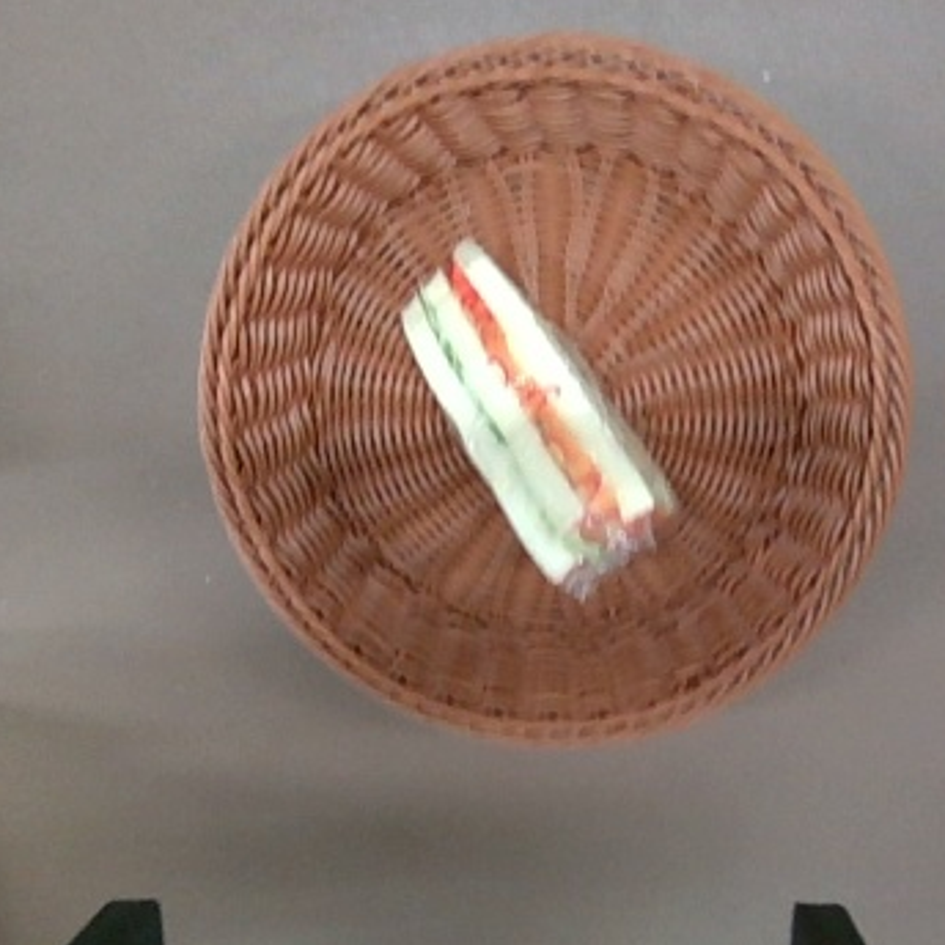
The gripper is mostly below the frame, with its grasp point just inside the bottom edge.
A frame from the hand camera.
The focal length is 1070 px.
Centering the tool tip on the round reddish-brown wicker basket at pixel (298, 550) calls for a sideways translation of 0.105 meters to the left.
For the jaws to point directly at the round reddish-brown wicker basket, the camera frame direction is up.
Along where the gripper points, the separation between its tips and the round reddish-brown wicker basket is 0.317 meters.
